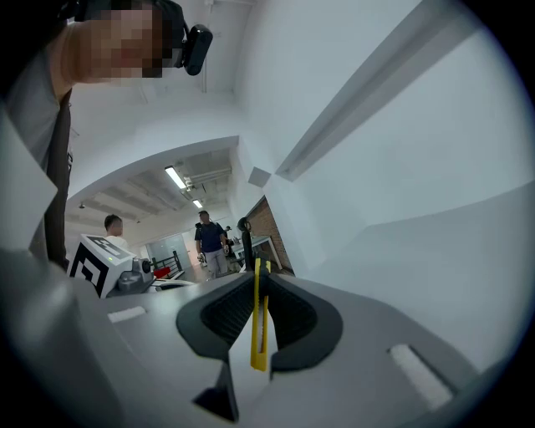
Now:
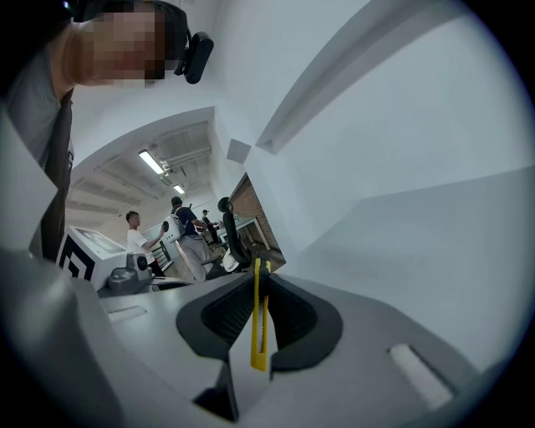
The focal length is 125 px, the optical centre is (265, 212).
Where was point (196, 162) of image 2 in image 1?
[216, 181]
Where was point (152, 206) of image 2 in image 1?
[170, 216]
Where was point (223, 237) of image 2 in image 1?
[238, 253]
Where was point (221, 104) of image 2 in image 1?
[245, 134]
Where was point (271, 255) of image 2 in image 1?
[282, 273]
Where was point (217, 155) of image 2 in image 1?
[237, 176]
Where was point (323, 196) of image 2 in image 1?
[333, 221]
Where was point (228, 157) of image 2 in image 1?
[249, 181]
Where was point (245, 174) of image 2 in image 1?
[263, 196]
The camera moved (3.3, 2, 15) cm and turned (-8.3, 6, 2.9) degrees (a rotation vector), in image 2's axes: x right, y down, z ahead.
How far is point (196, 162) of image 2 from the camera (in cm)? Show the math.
Match in image 1: (216, 181)
Lens distortion: too large to triangulate
Depth by eye ≈ 367.4 cm
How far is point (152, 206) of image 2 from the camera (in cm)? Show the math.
Match in image 1: (170, 216)
Lens distortion: too large to triangulate
Depth by eye ≈ 442.8 cm
